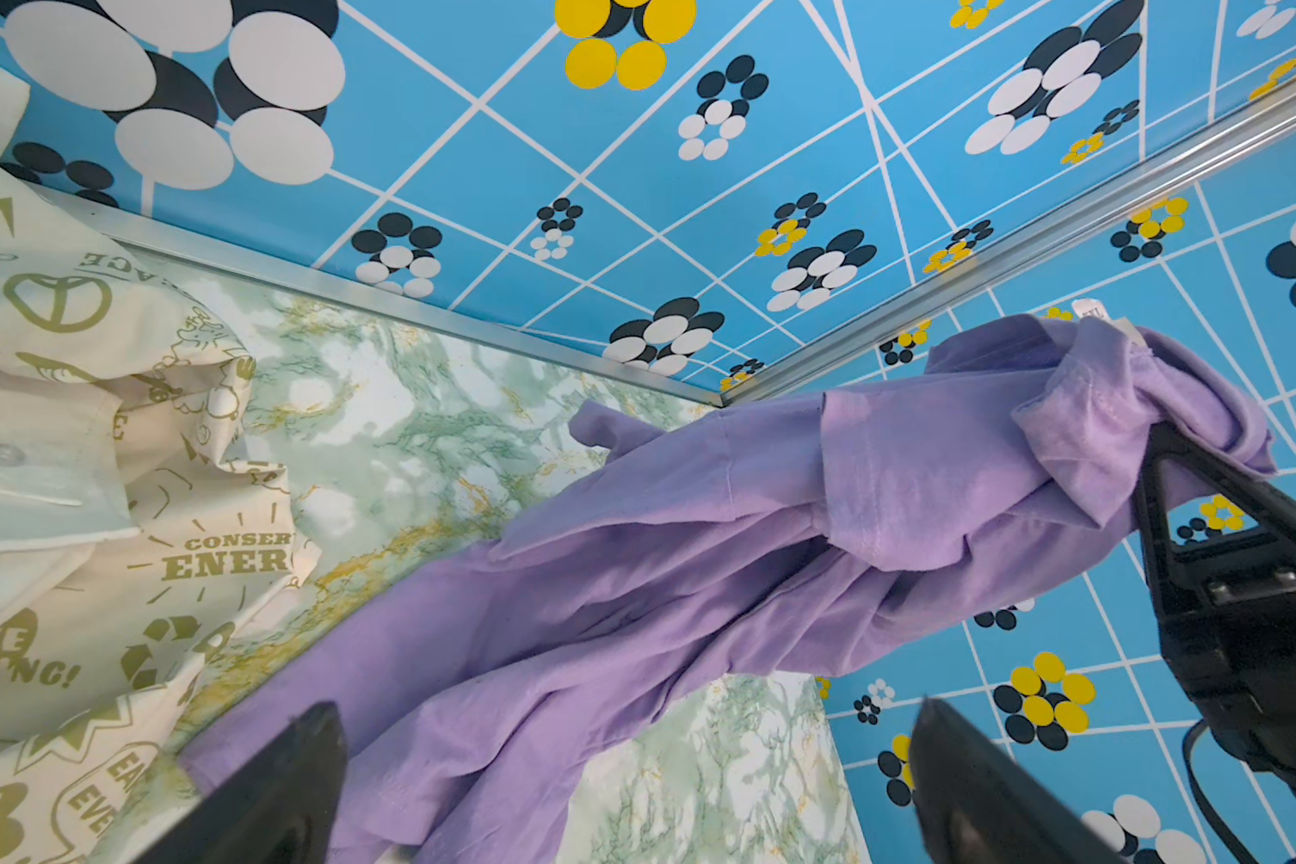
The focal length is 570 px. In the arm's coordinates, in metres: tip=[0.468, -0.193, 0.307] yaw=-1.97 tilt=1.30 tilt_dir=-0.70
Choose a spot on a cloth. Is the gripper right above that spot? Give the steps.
Cloth: at (656, 588)
Going straight down, the gripper lands at: (114, 859)
Gap right in the image ≈ 0.160 m
Gap up in the image ≈ 0.110 m
Image right, in the arm's axes = (cos(yaw), sin(yaw)) = (cos(-1.97), sin(-1.97)) = (-0.389, -0.921)
Image up, in the arm's axes = (-sin(yaw), cos(yaw)) = (0.921, -0.389)
Move = gap right × image right + gap up × image up = 0.160 × (-0.389, -0.921) + 0.110 × (0.921, -0.389) = (0.039, -0.190) m
Goal = tip + move = (0.468, -0.193) + (0.039, -0.190) = (0.507, -0.383) m
Length of the move = √(0.039² + (-0.190)²) = 0.194 m
Lined up (within 0.02 m)? 0.194 ≥ 0.02, so no
